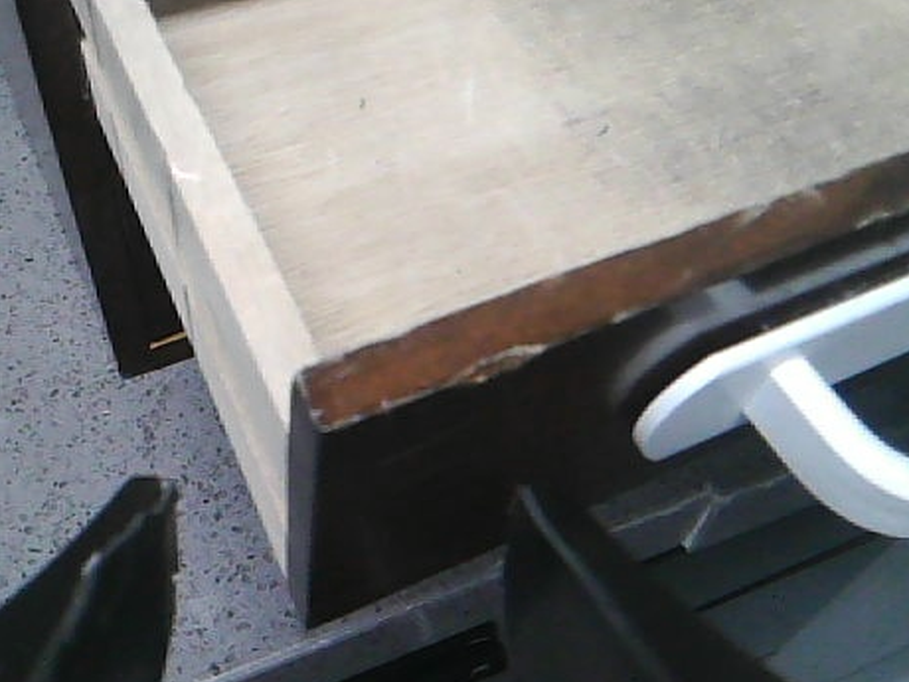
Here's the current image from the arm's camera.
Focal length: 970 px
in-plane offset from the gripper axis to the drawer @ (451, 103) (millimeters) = right 31; up 23
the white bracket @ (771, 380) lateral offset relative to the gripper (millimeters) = right 69
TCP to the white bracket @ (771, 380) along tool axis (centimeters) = 4
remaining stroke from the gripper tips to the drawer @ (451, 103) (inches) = 6
